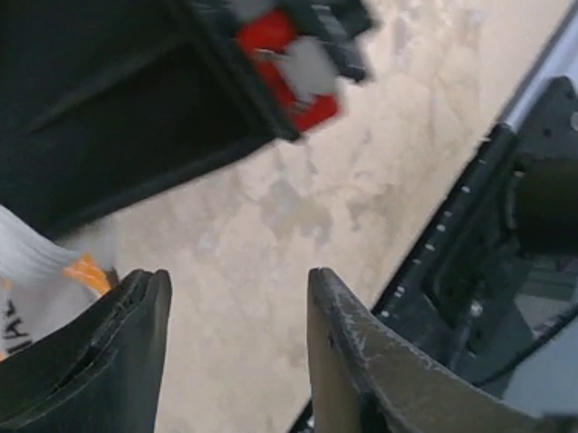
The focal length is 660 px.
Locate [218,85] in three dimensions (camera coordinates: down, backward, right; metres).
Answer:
(-0.023, -0.114, -0.012)

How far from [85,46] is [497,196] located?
0.342 m

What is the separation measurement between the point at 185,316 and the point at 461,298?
0.596ft

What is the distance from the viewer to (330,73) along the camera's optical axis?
98mm

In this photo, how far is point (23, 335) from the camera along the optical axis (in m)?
0.174

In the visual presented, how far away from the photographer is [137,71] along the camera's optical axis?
4.61 inches

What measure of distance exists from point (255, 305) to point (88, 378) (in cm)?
23.7

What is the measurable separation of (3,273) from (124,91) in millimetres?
52

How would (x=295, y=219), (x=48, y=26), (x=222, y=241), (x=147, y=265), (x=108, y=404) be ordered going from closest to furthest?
(x=108, y=404), (x=48, y=26), (x=147, y=265), (x=222, y=241), (x=295, y=219)

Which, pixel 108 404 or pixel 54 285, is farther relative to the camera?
pixel 54 285

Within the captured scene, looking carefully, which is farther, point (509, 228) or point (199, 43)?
point (509, 228)

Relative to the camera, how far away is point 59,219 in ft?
0.457

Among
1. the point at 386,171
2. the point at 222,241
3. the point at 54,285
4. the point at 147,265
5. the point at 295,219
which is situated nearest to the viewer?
the point at 54,285

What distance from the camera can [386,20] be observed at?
0.364 m

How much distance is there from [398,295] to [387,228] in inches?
1.51

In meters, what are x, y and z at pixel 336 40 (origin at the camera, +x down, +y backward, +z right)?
(-0.025, -0.095, 0.007)

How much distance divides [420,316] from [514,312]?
0.085 metres

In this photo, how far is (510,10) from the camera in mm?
438

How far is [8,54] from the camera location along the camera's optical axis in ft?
0.402

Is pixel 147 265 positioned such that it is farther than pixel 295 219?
No

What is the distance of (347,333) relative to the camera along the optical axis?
0.103 m

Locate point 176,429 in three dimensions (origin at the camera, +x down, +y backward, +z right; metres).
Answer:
(0.093, -0.297, -0.050)

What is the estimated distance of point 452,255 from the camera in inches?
15.49
